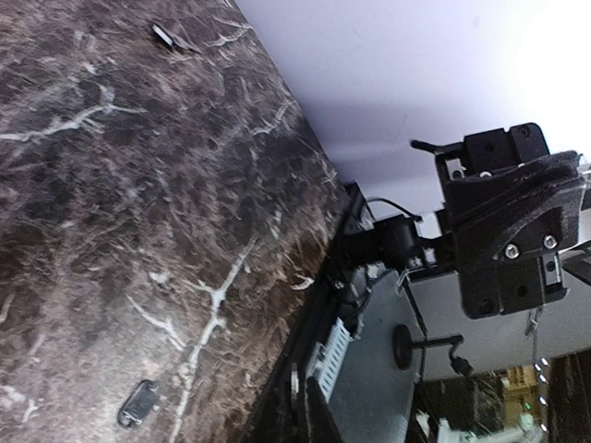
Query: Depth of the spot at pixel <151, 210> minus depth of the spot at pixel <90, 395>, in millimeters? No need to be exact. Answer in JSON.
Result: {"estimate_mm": 96}
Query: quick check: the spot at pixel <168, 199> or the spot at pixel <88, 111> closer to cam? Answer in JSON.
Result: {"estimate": "spot at pixel <88, 111>"}
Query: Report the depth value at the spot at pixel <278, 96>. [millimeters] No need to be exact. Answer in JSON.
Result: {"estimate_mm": 536}
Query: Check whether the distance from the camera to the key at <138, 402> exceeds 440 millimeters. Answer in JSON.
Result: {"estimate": false}
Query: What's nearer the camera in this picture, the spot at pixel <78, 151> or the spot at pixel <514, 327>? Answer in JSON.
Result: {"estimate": "spot at pixel <78, 151>"}
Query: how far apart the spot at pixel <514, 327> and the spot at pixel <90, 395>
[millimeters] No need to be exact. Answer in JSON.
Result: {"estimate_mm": 1349}
